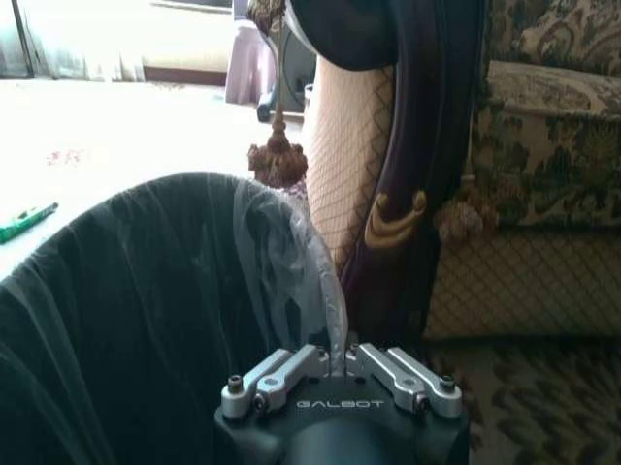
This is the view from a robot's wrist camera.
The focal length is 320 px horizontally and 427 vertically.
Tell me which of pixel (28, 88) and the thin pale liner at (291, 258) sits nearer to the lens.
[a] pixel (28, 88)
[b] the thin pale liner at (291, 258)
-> [b] the thin pale liner at (291, 258)
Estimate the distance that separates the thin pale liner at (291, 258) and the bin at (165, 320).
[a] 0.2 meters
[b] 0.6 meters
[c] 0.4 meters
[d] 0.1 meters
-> [d] 0.1 meters
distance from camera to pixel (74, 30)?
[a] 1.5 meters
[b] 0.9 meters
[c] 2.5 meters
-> [c] 2.5 meters
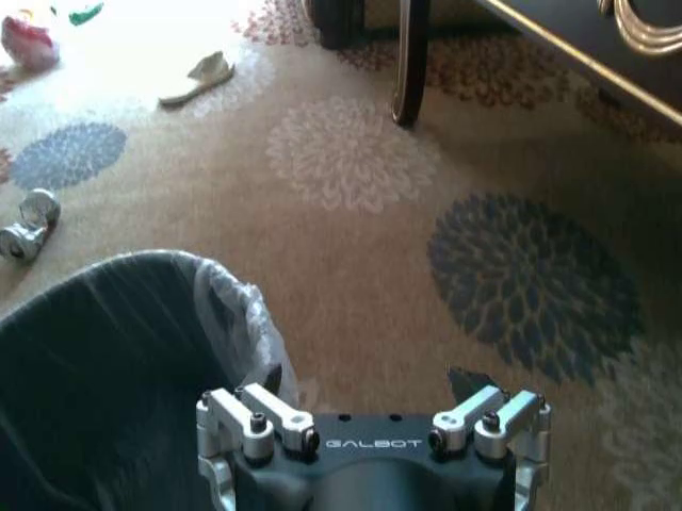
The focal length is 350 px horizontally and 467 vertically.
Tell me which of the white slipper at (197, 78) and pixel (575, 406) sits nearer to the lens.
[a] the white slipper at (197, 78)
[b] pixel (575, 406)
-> [b] pixel (575, 406)
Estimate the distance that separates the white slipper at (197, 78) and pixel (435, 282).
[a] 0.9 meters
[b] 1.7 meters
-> [a] 0.9 meters
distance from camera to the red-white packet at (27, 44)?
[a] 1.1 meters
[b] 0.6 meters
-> [a] 1.1 meters
